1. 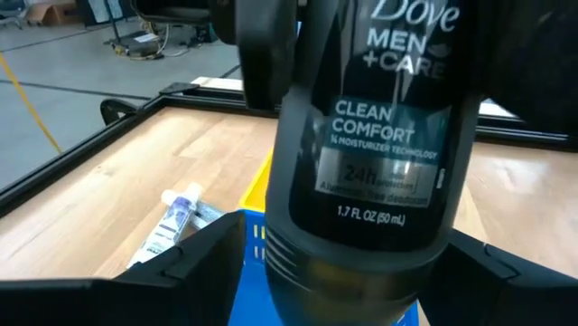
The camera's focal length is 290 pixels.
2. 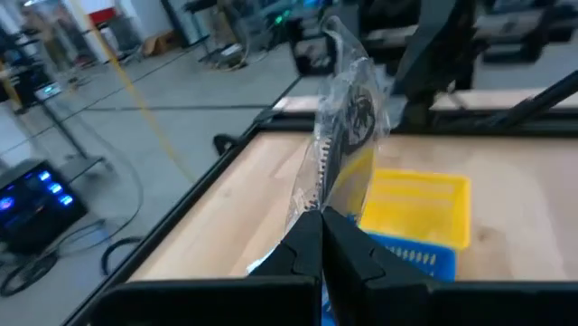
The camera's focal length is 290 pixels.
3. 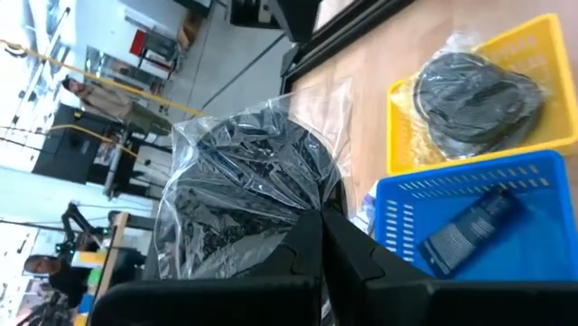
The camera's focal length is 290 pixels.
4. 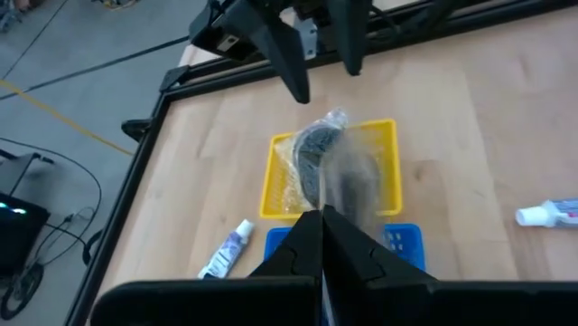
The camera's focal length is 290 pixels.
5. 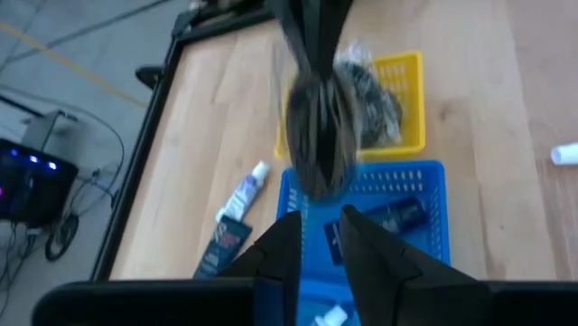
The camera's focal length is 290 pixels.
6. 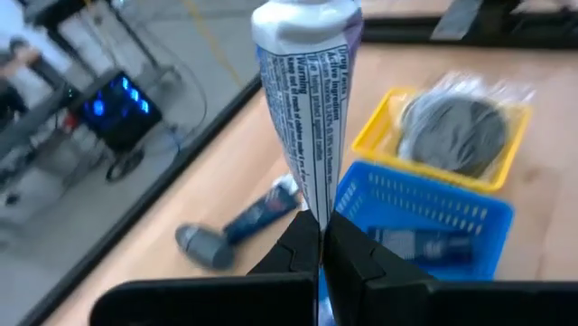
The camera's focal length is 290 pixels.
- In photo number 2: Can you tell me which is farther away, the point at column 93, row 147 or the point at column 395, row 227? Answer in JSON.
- {"result": "point at column 93, row 147"}
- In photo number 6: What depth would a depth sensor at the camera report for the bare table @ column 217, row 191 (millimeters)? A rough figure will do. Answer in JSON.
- {"result_mm": 461}
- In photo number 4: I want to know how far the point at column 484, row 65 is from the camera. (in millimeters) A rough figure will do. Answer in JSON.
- {"result_mm": 378}
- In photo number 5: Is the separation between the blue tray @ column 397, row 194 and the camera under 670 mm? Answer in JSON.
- {"result": true}
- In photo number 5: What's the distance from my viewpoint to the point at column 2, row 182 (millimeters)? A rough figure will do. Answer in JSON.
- {"result_mm": 1896}
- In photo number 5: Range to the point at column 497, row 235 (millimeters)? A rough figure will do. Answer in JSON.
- {"result_mm": 256}
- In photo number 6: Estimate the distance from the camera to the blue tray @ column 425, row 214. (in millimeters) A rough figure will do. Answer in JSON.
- {"result_mm": 314}
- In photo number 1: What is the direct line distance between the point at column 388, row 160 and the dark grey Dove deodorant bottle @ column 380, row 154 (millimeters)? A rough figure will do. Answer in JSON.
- {"result_mm": 2}
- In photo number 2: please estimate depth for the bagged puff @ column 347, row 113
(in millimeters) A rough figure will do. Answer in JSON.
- {"result_mm": 131}
